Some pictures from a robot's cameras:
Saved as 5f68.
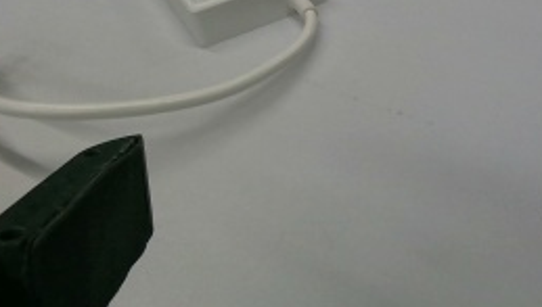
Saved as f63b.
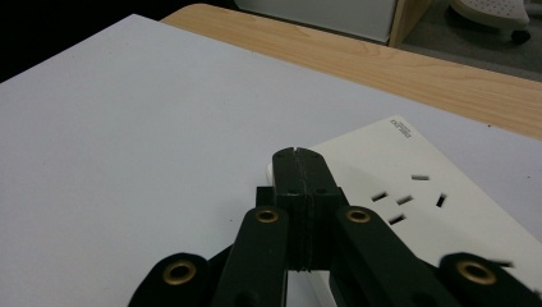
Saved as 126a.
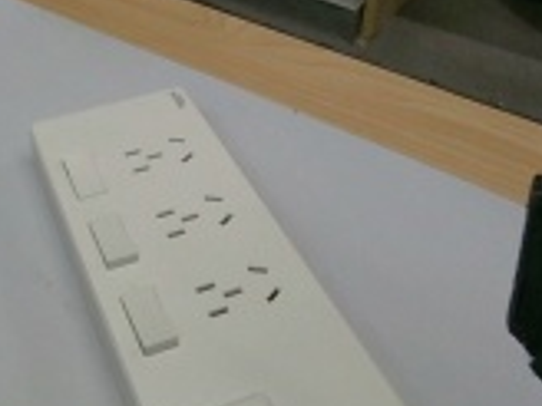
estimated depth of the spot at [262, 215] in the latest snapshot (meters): 0.317
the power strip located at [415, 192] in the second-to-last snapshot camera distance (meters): 0.127
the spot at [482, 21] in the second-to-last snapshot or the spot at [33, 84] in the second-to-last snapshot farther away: spot at [482, 21] in the second-to-last snapshot
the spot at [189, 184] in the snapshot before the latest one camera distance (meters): 0.176
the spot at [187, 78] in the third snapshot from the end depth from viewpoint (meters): 0.250
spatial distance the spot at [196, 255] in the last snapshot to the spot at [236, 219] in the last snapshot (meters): 0.027
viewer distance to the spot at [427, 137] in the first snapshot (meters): 0.194
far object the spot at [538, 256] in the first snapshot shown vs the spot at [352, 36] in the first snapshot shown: spot at [352, 36] in the first snapshot shown
